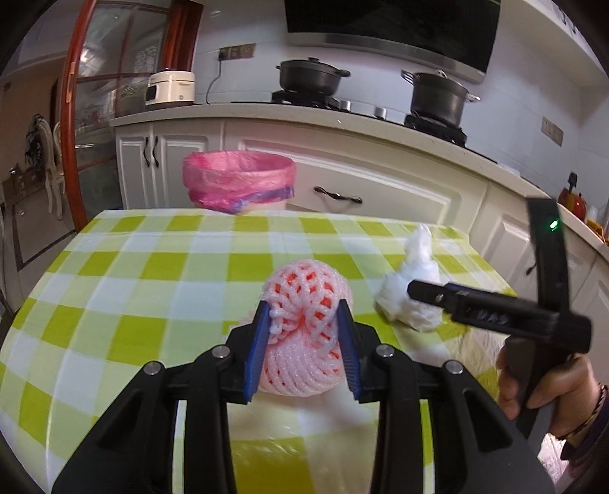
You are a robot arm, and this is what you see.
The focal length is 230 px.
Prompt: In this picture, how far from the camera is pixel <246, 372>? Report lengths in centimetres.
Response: Approx. 7.0 centimetres

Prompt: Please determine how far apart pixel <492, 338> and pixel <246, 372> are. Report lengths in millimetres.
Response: Approx. 313 millimetres

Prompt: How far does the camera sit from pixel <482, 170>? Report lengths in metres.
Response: Approx. 0.398 metres

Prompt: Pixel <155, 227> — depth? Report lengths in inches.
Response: Approx. 13.0 inches

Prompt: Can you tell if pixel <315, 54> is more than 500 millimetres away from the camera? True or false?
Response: True

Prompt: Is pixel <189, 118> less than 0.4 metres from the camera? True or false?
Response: False

